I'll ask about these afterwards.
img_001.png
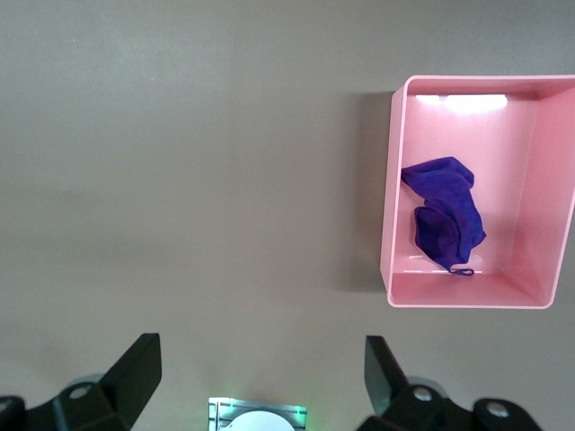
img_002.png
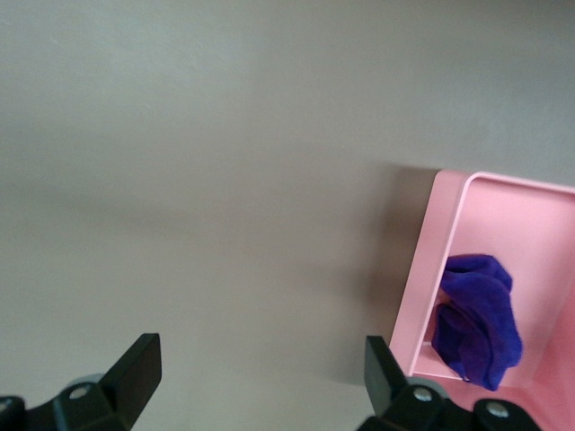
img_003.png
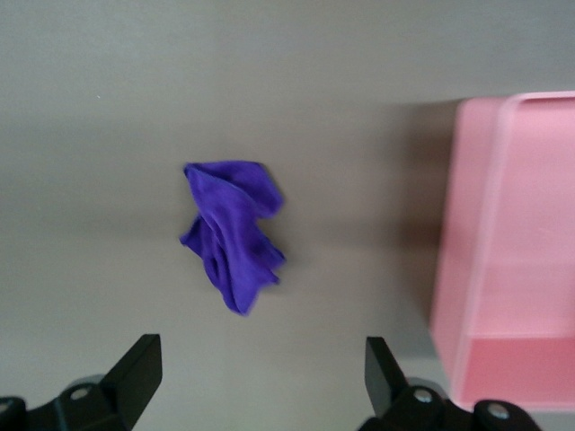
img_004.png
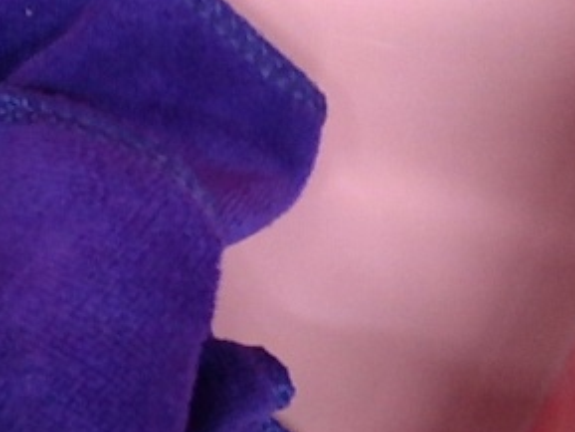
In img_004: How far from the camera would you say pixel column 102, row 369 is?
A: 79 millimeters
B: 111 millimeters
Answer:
B
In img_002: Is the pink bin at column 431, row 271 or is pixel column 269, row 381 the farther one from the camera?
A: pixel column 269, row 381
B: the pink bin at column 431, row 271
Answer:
A
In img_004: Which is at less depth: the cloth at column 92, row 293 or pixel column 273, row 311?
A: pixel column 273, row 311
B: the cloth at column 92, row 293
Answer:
B
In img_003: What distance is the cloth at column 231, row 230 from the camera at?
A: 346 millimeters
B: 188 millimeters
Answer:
A
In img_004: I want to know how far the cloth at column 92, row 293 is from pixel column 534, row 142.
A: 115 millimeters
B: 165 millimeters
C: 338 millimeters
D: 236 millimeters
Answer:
A
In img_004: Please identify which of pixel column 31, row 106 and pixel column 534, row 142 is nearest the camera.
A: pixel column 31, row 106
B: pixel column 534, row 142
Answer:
A
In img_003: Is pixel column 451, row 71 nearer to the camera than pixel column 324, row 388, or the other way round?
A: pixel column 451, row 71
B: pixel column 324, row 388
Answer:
A
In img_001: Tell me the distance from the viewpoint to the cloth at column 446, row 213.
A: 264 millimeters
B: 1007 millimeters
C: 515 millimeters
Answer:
C
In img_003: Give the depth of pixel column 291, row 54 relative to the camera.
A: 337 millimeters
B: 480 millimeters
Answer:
A
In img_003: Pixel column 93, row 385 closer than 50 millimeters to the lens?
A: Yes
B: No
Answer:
B
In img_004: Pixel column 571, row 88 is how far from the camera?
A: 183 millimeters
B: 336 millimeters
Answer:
A
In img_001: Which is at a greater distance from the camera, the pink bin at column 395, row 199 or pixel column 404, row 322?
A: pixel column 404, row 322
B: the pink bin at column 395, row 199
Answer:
A
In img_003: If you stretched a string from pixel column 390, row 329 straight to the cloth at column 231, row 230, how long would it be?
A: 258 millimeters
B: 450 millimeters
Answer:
A
